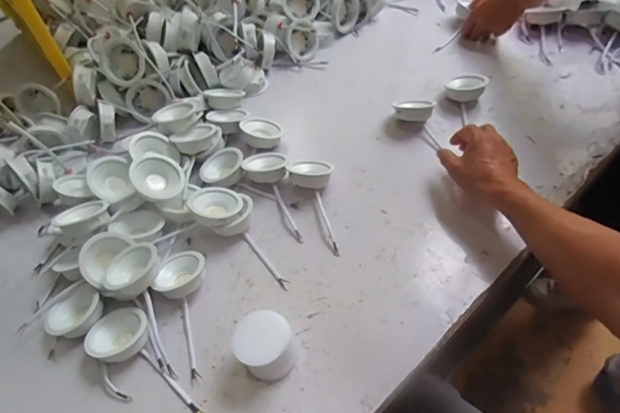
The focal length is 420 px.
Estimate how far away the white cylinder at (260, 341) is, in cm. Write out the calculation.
Opposite edges: (264, 310), (264, 381)
Real span ~ 8.1 cm
Apparent span = 381 - 310 = 71 px
Distance from the camera = focal length * real span / apparent span = 420 * 8.1 / 71 = 47.9 cm
